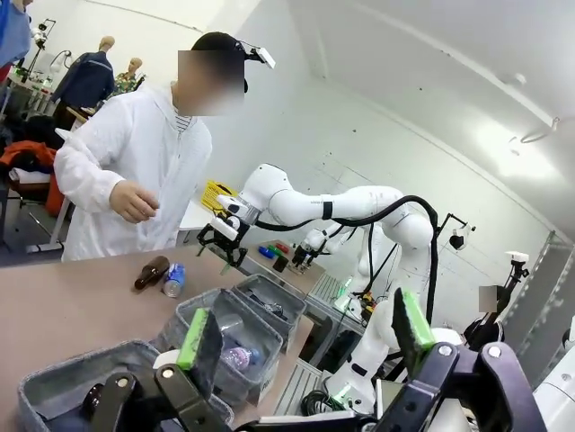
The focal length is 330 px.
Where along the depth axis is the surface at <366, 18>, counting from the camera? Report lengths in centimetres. Depth: 202.7 cm.
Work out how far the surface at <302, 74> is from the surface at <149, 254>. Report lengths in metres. I'd say 3.084 m.
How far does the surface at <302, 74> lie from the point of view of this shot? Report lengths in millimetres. It's roughly 3453 mm from the lens.
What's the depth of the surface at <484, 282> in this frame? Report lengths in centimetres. Roughly 301.7 cm.
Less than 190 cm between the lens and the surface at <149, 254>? yes
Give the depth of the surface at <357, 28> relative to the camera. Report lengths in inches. Looks like 87.3 in.
